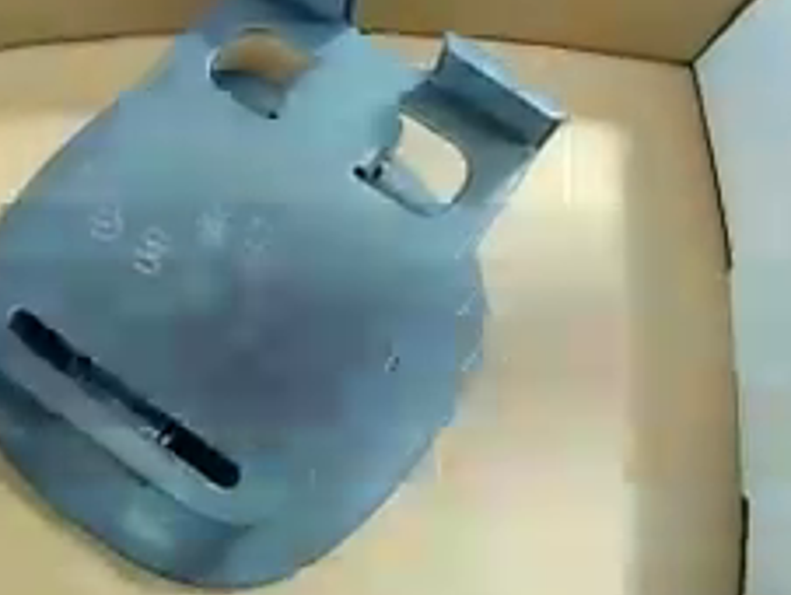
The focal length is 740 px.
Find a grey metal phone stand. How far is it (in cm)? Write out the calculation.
Location: (222, 337)
Endpoints: (67, 143), (454, 414)
Size in the image = sqrt((454 - 67)^2 + (414 - 143)^2) = 472 px
Real size: about 7.0 cm
Depth = focal length * real size / size in the image = 740 * 7.0 / 472 = 11.0 cm
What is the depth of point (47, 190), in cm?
10.0
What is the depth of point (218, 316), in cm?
10.0
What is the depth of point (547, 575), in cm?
11.7
